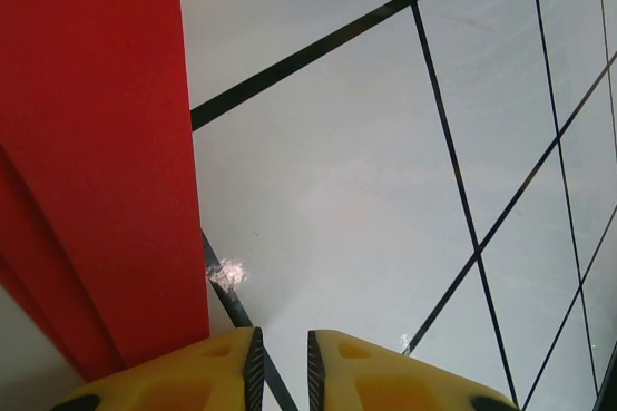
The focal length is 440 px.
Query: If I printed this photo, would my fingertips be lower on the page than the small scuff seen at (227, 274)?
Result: Yes.
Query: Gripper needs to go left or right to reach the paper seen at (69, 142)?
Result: The answer is left.
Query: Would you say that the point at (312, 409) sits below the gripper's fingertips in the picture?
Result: Yes.
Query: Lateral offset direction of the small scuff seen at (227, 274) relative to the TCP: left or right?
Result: Pretty sure it's left.
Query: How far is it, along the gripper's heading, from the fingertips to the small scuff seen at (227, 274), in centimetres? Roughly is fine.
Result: Close to 1 centimetre.
